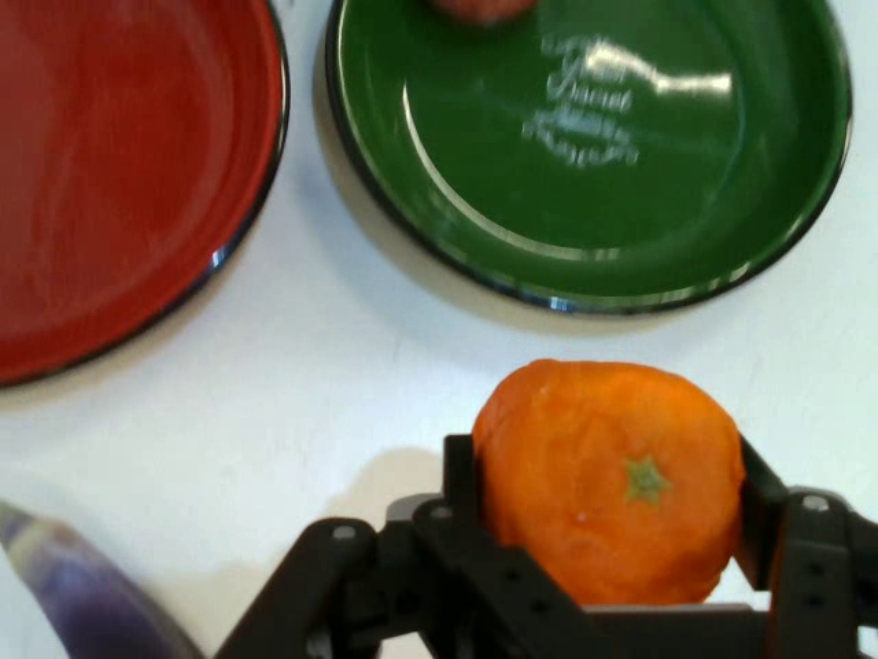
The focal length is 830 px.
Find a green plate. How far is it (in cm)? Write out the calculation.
Location: (714, 207)
Edges: (349, 157), (845, 157)
Apparent size = 845 − 349 = 496 px
Real size ≈ 20.8 cm
Depth = focal length × real size / apparent size = 830 × 20.8 / 496 = 34.8 cm
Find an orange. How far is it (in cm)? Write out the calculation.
Location: (607, 479)
Edges: (483, 481), (742, 481)
Apparent size = 742 − 483 = 259 px
Real size ≈ 4.7 cm
Depth = focal length × real size / apparent size = 830 × 4.7 / 259 = 15.1 cm
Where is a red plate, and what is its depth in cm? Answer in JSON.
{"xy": [124, 179], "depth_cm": 34.8}
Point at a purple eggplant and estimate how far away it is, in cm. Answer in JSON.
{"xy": [77, 597], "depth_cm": 28.6}
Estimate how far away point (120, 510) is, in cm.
32.1
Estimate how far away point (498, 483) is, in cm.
15.4
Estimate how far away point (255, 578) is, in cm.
31.9
